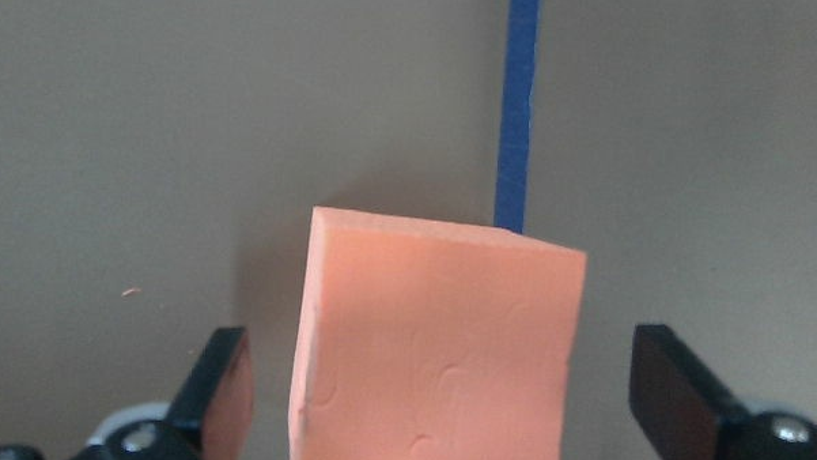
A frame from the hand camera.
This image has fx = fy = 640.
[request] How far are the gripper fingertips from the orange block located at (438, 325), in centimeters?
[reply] 2.8 cm
